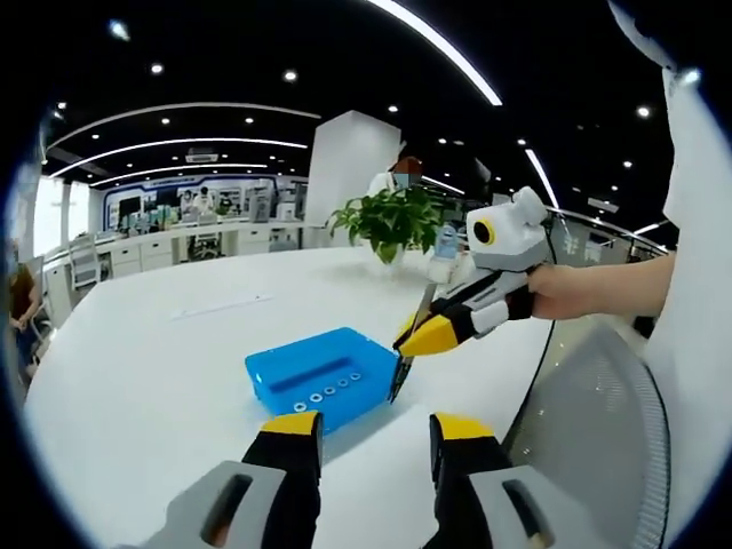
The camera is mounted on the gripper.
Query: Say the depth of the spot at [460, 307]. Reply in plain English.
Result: Seen from the camera, the spot at [460, 307] lies at a depth of 20.2 cm.
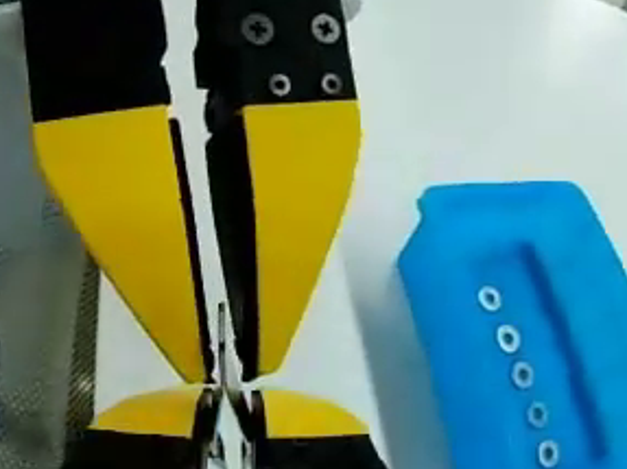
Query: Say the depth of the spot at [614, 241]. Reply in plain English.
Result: Seen from the camera, the spot at [614, 241] lies at a depth of 31.2 cm.
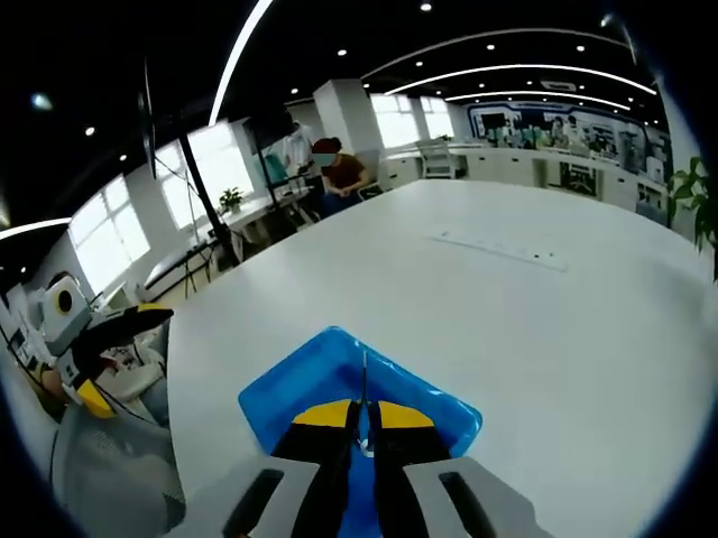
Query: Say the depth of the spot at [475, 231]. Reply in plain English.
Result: Seen from the camera, the spot at [475, 231] lies at a depth of 45.0 cm.
